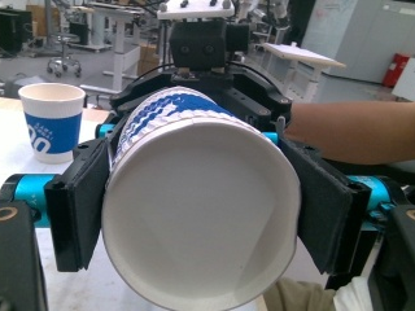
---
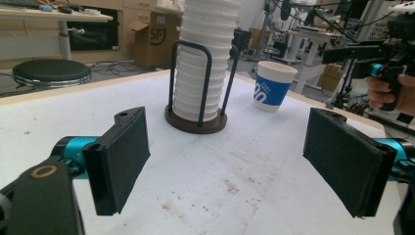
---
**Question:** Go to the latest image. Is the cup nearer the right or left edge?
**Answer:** right

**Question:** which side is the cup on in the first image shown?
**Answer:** left

